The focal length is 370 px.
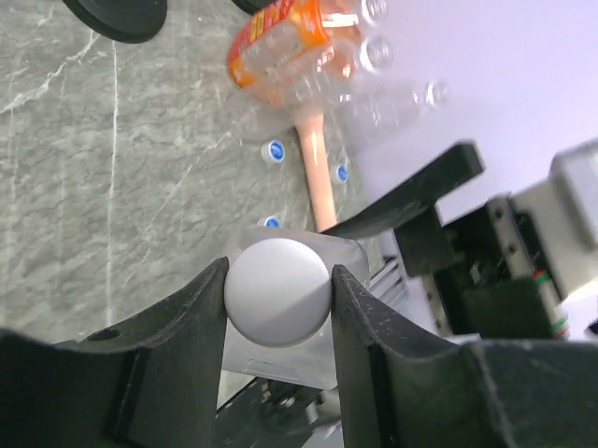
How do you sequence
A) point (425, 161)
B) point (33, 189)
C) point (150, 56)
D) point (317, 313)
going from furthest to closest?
point (425, 161)
point (150, 56)
point (33, 189)
point (317, 313)

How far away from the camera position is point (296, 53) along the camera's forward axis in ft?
1.295

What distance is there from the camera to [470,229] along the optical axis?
0.223m

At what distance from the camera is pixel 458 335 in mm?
244

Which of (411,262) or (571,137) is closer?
(411,262)

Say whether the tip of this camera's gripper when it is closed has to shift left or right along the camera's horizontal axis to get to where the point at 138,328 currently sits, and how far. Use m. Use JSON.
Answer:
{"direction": "left", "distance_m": 0.029}

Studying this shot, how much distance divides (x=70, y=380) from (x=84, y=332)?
317 mm

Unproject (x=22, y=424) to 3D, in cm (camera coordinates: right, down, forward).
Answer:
(-3.1, 2.2, 4.0)

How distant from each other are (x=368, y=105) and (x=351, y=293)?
0.443 metres

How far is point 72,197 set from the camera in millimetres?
318

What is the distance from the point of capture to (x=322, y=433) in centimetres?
51.9

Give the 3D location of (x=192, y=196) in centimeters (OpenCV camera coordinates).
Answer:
(-11.7, -3.3, 40.8)

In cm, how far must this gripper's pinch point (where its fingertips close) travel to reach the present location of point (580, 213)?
12.6

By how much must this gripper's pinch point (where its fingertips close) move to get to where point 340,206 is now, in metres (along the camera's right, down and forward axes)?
(0.077, -0.051, 0.465)

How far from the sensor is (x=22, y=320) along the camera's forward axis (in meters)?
0.284

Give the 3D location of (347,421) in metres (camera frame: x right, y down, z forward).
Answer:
(0.014, 0.055, 0.102)

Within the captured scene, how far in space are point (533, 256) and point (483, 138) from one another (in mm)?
442

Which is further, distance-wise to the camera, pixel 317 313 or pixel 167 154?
pixel 167 154

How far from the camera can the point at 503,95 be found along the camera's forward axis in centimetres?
53.1

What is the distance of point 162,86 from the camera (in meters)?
0.393

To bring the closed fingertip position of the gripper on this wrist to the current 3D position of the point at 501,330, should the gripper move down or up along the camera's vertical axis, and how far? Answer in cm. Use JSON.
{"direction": "down", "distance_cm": 3.9}

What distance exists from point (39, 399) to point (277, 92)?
42.7 cm

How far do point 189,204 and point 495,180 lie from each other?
18.37 inches

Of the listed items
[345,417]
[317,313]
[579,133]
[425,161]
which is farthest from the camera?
[425,161]

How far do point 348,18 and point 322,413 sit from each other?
0.509m

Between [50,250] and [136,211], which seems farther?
[136,211]

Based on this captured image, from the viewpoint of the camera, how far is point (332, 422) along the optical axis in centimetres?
53.1
